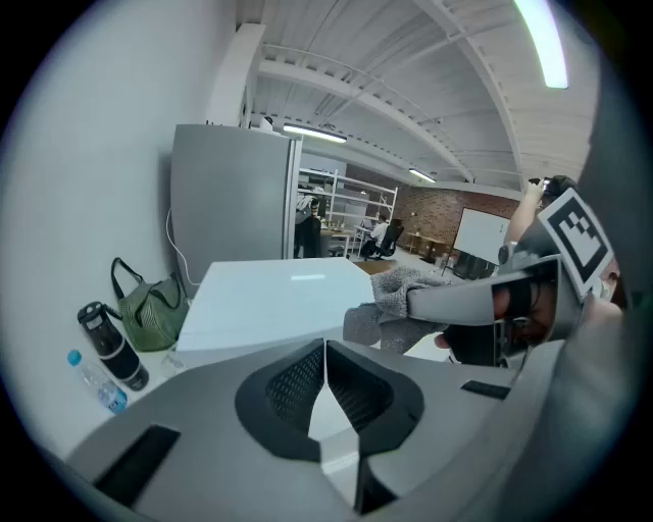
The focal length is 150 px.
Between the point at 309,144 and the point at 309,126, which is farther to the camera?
the point at 309,144

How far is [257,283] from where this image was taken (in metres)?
0.34

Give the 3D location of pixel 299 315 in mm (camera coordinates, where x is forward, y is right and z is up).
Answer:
(263, -48, -102)

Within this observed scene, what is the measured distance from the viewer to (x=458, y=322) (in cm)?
9.5

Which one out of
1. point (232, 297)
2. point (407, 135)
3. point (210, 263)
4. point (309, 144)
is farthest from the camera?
point (309, 144)

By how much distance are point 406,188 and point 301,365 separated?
18.120 ft

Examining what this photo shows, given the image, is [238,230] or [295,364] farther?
[238,230]

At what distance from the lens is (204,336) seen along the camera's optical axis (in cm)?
17.5

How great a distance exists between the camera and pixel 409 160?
9.851 feet

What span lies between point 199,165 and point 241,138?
7.87 inches

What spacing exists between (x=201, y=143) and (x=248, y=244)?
46.9cm

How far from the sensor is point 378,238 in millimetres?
3232

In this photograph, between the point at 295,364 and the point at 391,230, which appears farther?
the point at 391,230

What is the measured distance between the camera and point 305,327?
0.777 ft

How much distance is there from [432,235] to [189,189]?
16.410 feet

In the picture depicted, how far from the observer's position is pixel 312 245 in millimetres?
1781

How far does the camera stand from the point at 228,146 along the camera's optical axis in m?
0.47

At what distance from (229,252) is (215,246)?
63mm

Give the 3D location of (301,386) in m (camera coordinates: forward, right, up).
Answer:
(0.072, -0.014, -0.073)

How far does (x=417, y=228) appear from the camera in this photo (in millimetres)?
4228

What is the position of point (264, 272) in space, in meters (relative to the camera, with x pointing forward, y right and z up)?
(0.395, -0.164, -0.038)

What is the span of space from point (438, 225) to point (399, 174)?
182.5 centimetres

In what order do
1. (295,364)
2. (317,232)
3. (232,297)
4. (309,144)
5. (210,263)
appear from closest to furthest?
(295,364), (232,297), (210,263), (317,232), (309,144)
